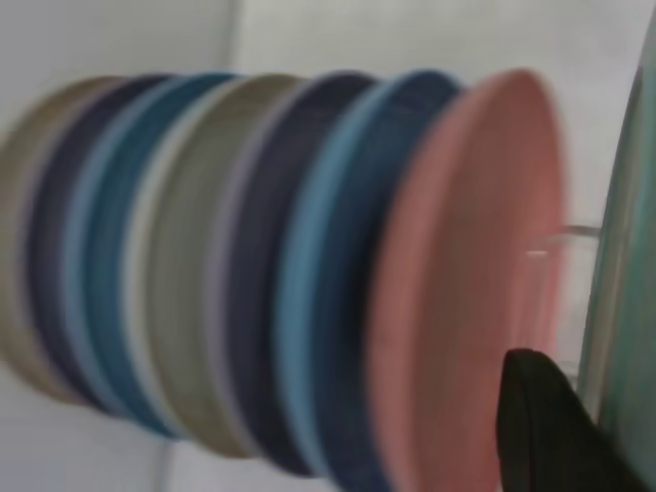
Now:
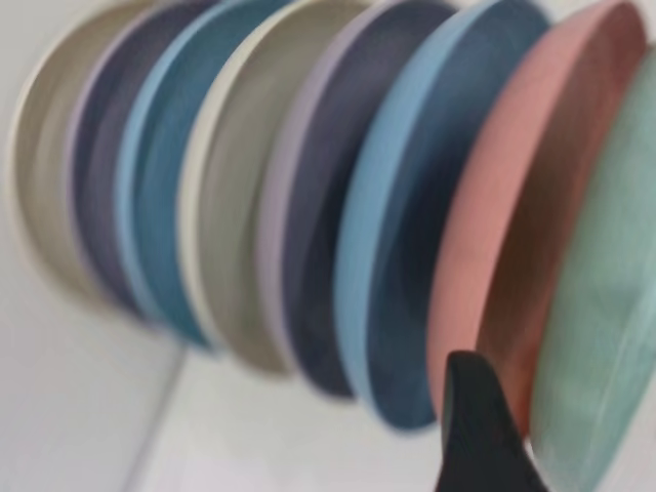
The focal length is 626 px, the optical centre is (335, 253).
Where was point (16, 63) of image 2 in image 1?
out of view
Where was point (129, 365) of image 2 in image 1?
[114, 457]
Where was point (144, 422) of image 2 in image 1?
out of view
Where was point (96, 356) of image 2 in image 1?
[80, 453]
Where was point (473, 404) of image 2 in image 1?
on the gripper
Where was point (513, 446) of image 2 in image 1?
on the gripper
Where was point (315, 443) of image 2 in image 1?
out of view
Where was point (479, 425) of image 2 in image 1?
on the gripper
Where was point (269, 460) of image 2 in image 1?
out of view
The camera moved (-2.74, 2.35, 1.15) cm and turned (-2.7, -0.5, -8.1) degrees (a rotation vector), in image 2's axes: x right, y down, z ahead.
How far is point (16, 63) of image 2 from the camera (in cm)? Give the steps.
Match in image 1: out of view, so can't triangulate
Depth by eye ≈ 40.9 cm
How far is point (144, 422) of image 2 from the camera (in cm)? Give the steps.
Match in image 1: out of view, so can't triangulate
Depth by eye ≈ 50.1 cm
